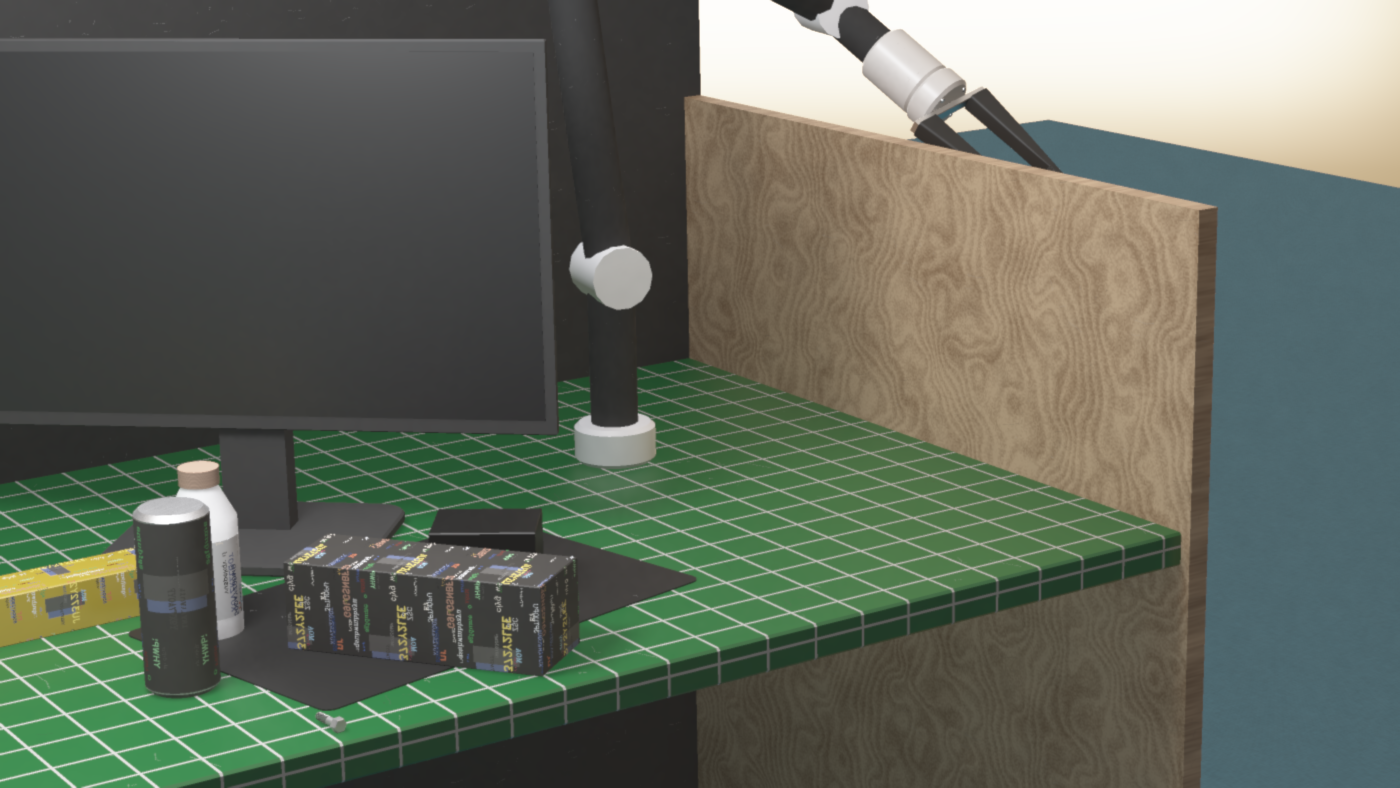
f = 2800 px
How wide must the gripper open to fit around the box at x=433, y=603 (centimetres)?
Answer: 9 cm
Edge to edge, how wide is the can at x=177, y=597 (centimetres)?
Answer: 5 cm
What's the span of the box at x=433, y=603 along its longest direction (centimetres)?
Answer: 21 cm
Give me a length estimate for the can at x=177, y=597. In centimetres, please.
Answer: 14 cm
